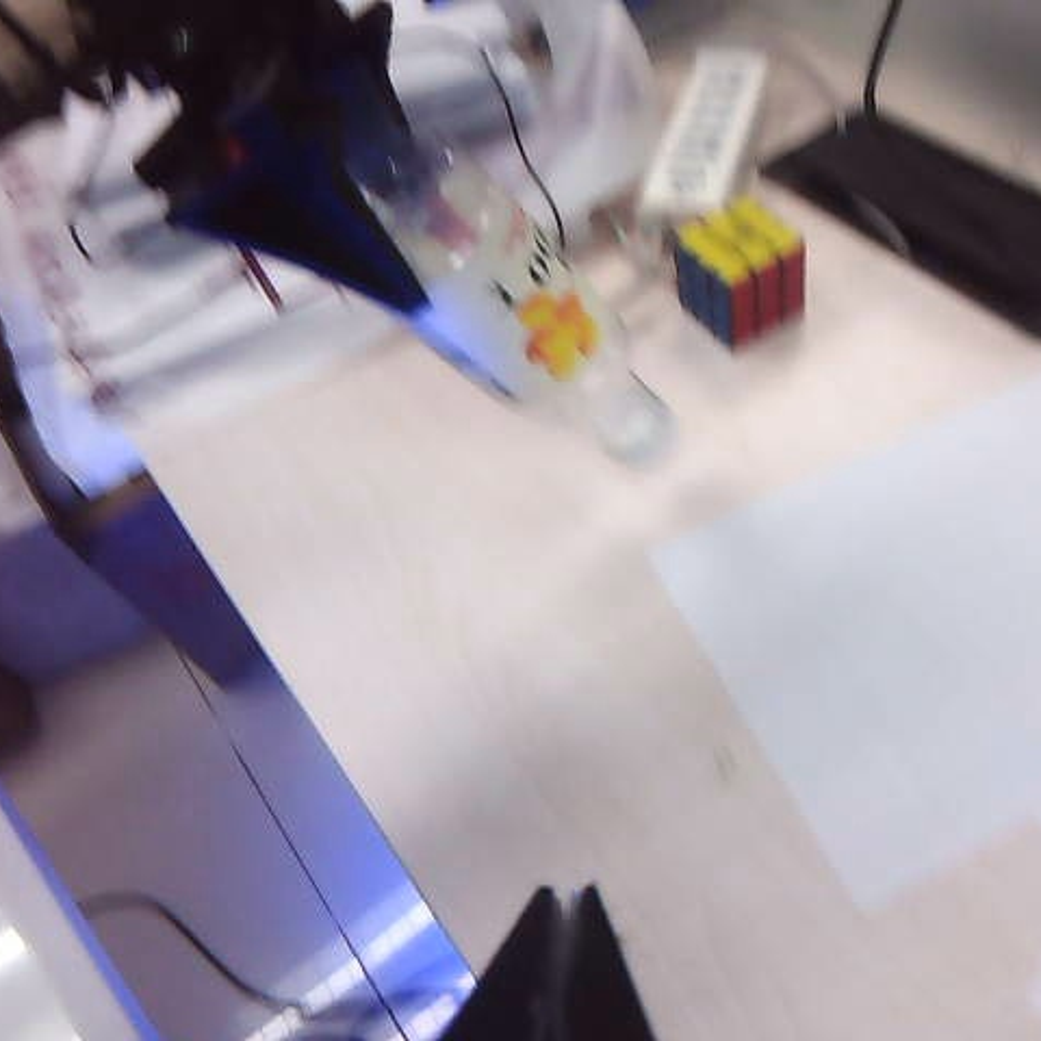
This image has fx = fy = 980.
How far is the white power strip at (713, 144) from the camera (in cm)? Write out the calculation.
Real size ≈ 6.3 cm
Edges: (668, 127), (749, 159)
Size in pixels = √((749 - 668)² + (159 - 127)²) = 87 px
Distance from the camera = focal length · real size / size in pixels = 980 · 6.3 / 87 = 71.0 cm
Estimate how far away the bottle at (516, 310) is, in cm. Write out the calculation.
Real size ≈ 6.0 cm
Edges: (459, 368), (564, 262)
Size in pixels = √((564 - 459)² + (368 - 262)²) = 149 px
Distance from the camera = focal length · real size / size in pixels = 980 · 6.0 / 149 = 39.5 cm
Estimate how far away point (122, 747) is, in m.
1.344
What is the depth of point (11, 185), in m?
0.735
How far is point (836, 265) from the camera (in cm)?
65.0
